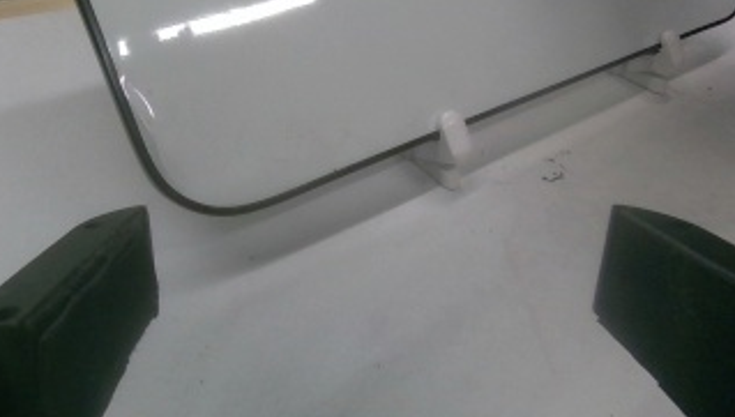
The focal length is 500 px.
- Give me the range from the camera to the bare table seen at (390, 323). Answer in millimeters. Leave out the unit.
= 183
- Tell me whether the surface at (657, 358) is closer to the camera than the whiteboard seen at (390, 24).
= yep
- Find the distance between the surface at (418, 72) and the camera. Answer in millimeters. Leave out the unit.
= 215
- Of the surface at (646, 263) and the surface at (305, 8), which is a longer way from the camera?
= surface at (305, 8)
